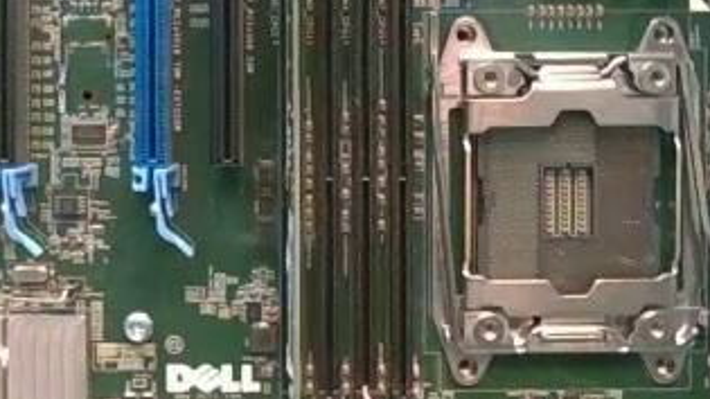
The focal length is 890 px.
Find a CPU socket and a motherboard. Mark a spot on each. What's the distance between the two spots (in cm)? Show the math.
CPU socket: at (564, 249), depth ~ 24.9 cm
Motherboard: at (323, 50), depth ~ 25.1 cm
Offset in the image plane ~ 8.8 cm
Depth offset = 25.1 - 24.9 = 0.2 cm
Straight-line distance = sqrt(offset in the image plane**2 + depth offset**2) = sqrt(8.8**2 + 0.2**2) = 8.8 cm
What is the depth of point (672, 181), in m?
0.25
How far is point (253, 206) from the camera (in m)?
0.25
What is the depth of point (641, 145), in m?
0.25
